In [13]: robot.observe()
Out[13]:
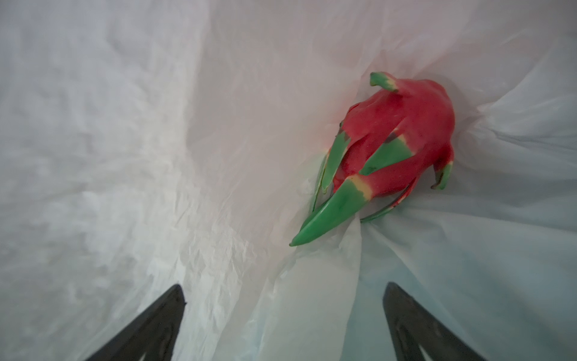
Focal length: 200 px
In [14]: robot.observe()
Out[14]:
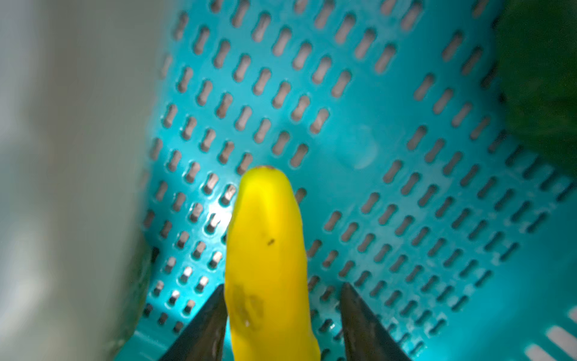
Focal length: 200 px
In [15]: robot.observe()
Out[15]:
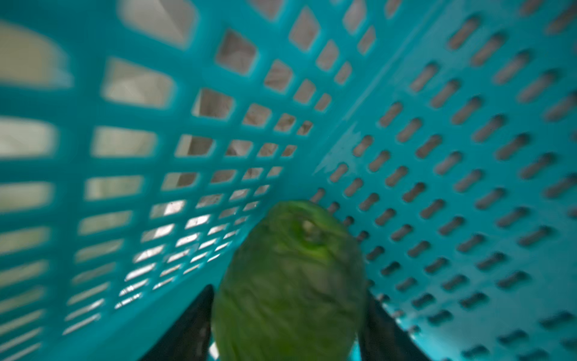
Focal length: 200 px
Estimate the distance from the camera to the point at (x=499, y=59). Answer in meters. Somewhere near 0.062 m.
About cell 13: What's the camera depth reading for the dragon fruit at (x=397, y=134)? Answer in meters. Roughly 0.156 m from the viewpoint.
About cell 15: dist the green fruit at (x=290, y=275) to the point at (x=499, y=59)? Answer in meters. It comes to 0.092 m.
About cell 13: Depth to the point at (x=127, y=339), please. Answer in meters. That's 0.063 m.
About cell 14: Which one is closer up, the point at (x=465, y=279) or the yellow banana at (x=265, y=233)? It's the yellow banana at (x=265, y=233).
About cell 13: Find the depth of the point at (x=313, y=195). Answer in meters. The depth is 0.244 m.
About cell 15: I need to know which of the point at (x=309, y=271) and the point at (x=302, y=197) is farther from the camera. That's the point at (x=302, y=197).
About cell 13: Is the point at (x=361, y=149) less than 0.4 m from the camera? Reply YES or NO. YES
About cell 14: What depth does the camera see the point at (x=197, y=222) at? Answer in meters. It's about 0.094 m away.
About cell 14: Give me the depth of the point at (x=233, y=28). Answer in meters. About 0.076 m from the camera.
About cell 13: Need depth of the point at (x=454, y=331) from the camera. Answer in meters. Looks like 0.114 m.
